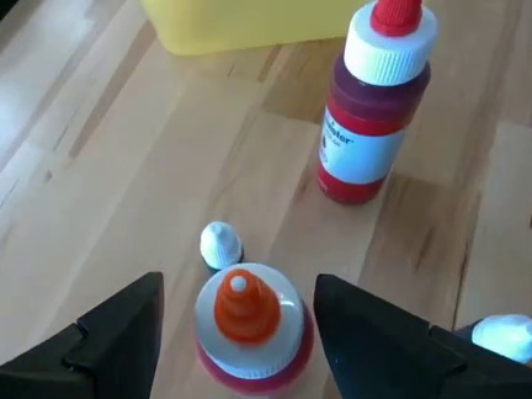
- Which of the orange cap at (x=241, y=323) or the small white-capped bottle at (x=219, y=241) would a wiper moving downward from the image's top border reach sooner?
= the small white-capped bottle
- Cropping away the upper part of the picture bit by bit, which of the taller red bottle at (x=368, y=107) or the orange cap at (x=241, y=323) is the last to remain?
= the orange cap
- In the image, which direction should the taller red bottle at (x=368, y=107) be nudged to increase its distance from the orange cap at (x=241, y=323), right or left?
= right
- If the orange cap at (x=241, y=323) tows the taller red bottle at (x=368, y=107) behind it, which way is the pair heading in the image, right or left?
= left
